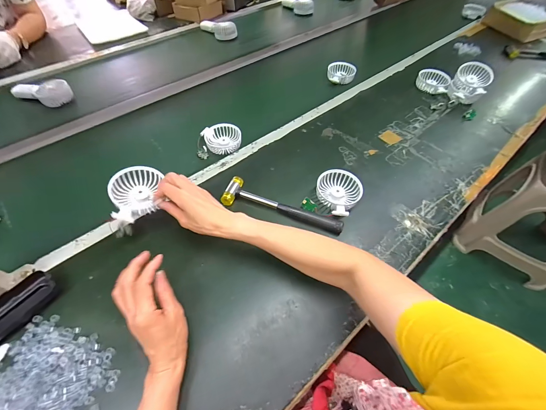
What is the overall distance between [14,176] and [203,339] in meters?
0.612

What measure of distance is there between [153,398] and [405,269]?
42.4cm

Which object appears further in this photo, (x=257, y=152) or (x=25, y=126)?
(x=25, y=126)

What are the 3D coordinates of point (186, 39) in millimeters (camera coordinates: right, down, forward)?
(-383, -735, 1132)

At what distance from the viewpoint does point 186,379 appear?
1.133 ft

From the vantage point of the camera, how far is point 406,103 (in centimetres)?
74.1

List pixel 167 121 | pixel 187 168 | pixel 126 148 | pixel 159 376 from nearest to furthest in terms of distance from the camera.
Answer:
pixel 159 376
pixel 187 168
pixel 126 148
pixel 167 121

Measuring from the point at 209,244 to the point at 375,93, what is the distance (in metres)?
0.629

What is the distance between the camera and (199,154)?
2.050 ft

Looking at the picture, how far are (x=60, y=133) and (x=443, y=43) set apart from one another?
127.4 centimetres

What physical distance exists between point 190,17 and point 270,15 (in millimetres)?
390

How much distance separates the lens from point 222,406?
335 mm

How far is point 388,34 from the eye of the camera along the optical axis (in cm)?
113.1

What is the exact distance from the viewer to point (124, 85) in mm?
1063

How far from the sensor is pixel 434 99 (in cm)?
76.0

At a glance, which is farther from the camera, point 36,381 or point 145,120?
point 145,120

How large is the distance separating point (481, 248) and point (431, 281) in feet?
0.937

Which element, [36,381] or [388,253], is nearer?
[36,381]

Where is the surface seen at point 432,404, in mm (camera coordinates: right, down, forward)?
(116, 145, 187)

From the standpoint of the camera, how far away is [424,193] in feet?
1.838

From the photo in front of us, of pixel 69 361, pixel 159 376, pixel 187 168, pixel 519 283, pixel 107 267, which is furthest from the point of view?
pixel 519 283

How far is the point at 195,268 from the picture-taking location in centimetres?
43.4

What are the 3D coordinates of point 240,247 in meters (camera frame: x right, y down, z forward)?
(-0.058, 0.076, 0.458)
